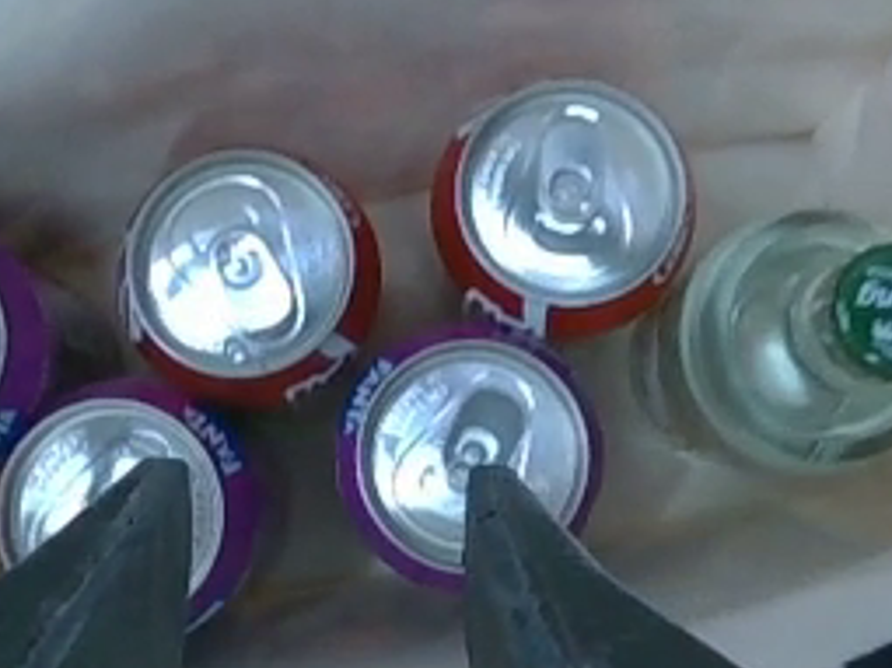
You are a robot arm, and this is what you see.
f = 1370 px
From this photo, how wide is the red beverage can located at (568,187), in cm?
6.2 cm

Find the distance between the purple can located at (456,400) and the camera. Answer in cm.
31.9 cm

